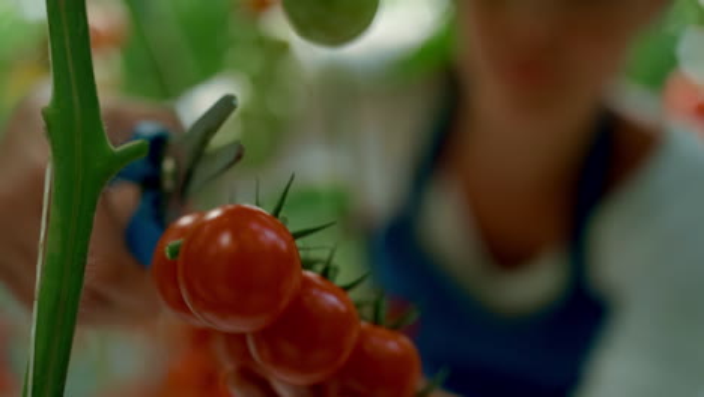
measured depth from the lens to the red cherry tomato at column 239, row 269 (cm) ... 31
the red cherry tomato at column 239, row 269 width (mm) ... 33
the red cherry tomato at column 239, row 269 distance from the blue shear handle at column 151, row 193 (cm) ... 9
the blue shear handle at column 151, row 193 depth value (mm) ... 391
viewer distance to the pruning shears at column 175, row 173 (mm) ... 378
